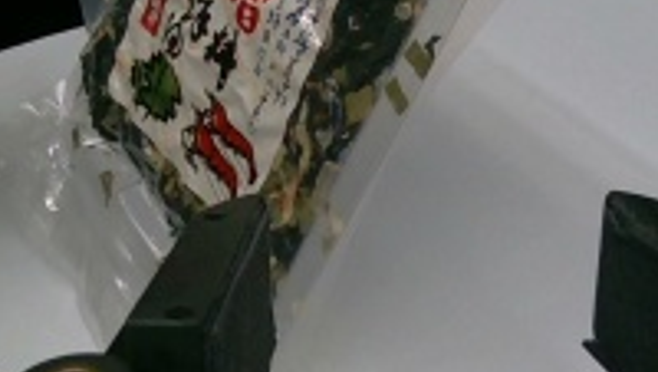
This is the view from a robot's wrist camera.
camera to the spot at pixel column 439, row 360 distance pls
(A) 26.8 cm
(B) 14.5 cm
A
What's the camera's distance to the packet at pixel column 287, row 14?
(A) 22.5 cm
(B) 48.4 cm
A
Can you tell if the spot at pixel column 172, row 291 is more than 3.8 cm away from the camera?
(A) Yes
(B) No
A
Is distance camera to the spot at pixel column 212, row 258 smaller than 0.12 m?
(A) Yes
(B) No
A
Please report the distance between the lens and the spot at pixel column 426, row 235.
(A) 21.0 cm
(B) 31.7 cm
B
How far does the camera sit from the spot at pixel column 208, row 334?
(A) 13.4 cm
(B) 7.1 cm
B
